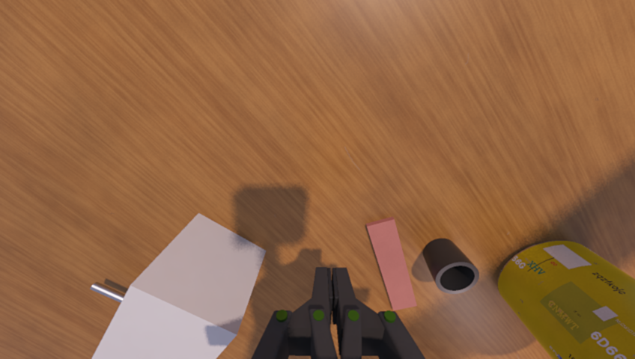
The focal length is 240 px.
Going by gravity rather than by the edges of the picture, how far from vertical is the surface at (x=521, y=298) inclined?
Roughly 0 degrees

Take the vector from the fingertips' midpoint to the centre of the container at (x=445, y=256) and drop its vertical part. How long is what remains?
Roughly 98 mm

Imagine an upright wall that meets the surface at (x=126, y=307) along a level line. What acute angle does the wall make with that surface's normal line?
Roughly 0 degrees

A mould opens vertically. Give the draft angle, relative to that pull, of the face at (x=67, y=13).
Roughly 90 degrees

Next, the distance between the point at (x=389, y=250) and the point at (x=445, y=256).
Roughly 41 mm

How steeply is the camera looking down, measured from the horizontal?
Roughly 67 degrees

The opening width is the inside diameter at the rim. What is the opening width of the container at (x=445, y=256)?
Roughly 24 mm

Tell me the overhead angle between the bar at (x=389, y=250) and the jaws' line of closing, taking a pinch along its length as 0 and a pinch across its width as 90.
Roughly 70 degrees

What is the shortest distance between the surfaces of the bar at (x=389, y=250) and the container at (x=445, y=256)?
Roughly 15 mm

